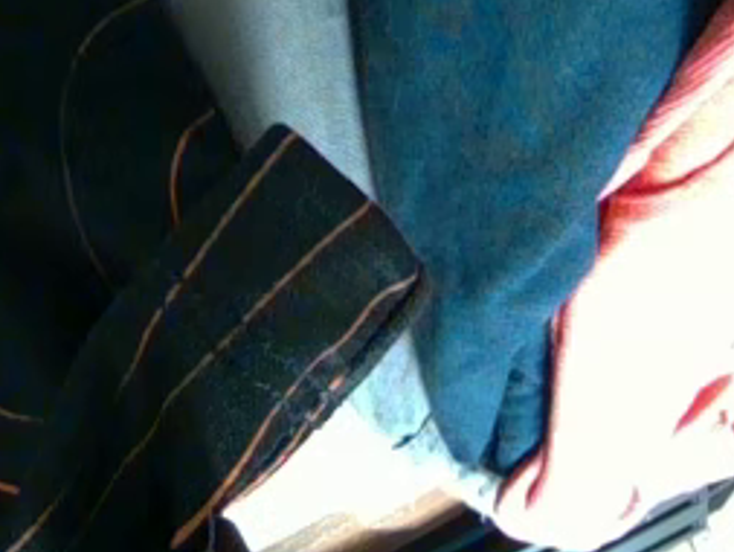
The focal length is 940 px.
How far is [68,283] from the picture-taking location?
15.7cm

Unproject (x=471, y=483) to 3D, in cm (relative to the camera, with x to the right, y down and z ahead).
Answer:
(2.6, 5.5, 26.0)

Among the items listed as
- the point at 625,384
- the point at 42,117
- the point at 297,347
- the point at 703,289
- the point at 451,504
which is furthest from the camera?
the point at 451,504

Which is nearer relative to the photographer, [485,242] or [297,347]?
[297,347]

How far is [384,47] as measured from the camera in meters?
0.15

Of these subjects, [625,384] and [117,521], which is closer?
[117,521]

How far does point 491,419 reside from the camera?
219 mm

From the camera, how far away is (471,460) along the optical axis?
0.791ft

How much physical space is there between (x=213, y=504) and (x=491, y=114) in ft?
0.25

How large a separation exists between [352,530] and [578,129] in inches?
7.48

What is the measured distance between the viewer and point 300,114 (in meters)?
0.16

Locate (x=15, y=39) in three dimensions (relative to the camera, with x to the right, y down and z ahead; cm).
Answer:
(-5.4, -3.7, 13.8)

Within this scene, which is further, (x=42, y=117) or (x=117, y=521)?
(x=42, y=117)

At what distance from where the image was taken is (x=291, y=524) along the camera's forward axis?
0.28 metres

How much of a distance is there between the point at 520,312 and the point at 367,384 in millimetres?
57

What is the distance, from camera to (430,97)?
5.78 inches

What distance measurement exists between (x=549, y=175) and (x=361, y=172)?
39 millimetres

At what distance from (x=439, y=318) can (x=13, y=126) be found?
0.273ft

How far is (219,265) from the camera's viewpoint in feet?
0.33

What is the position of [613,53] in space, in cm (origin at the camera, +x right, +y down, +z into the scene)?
(3.1, -2.9, 13.2)

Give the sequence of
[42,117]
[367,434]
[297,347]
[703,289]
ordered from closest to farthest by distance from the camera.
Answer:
[297,347] < [42,117] < [703,289] < [367,434]

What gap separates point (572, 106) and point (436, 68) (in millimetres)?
20

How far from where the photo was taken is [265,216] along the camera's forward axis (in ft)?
0.33
